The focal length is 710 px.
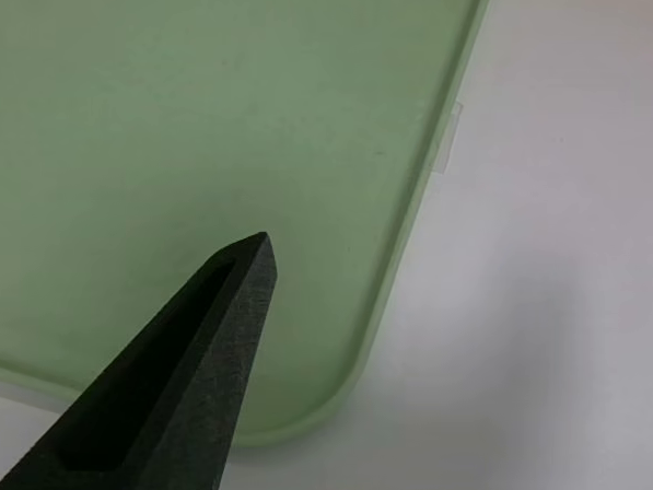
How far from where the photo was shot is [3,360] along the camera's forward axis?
224 mm

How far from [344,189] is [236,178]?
0.115 ft

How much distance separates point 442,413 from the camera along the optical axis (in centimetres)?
21.4

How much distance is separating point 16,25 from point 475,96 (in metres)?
0.16

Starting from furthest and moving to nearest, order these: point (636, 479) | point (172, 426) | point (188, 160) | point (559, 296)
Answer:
point (188, 160), point (559, 296), point (636, 479), point (172, 426)

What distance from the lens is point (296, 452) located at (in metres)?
0.21

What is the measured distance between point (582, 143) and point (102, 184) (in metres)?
0.17

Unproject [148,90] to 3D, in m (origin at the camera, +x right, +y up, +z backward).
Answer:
(-0.058, 0.052, -0.262)

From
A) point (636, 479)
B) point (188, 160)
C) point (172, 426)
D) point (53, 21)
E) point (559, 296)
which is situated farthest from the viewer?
point (53, 21)

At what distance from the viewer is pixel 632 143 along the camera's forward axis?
10.00 inches

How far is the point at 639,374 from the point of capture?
0.711 ft

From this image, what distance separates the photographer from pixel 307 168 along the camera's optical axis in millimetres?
249

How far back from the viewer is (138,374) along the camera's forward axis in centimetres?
9.4

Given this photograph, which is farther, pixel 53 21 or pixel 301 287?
pixel 53 21

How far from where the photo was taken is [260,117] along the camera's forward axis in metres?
0.26

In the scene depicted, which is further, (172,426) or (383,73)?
(383,73)

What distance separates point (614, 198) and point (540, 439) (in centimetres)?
9.3

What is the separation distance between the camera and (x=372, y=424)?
214 mm

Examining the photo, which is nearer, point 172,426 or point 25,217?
point 172,426

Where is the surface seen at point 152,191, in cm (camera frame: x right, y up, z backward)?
(-5.4, 1.7, -24.6)

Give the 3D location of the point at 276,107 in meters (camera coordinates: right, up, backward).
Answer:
(-0.016, 0.047, -0.259)

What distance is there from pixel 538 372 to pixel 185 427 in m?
0.16

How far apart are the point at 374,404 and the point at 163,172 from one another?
0.337ft
